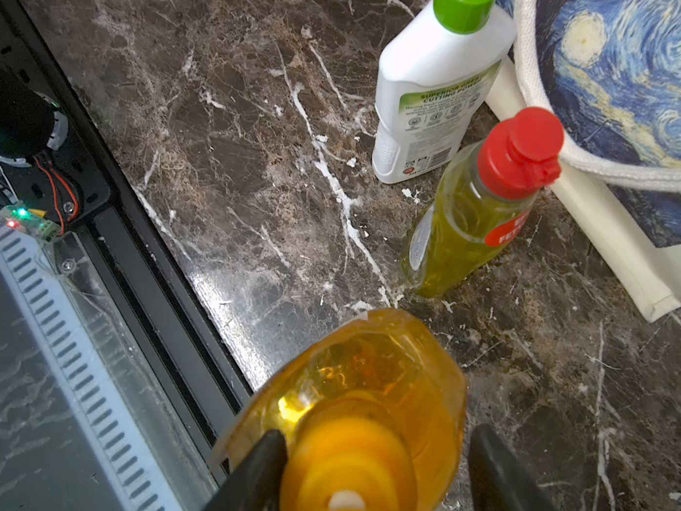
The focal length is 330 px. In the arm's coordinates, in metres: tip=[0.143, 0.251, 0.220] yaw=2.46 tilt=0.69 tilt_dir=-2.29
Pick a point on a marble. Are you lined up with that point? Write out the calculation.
Marble: at (220, 64)
Going straight down, the gripper lands at: (371, 373)
Error right in the picture ~ -0.164 m
Error up in the picture ~ 0.292 m
Picture right, in the arm's axes = (cos(yaw), sin(yaw)) = (cos(2.46), sin(2.46)) = (-0.777, 0.630)
Picture up, in the arm's axes = (-sin(yaw), cos(yaw)) = (-0.630, -0.777)
Move = error right * picture right + error up * picture up = -0.164 * (-0.777, 0.630) + 0.292 * (-0.630, -0.777) = (-0.057, -0.330) m
Goal = tip + move = (0.143, 0.251) + (-0.057, -0.330) = (0.086, -0.079) m
Length of the move = sqrt((-0.057)**2 + (-0.330)**2) = 0.335 m
Lined up (within 0.02 m)? 0.335 >= 0.02, so no
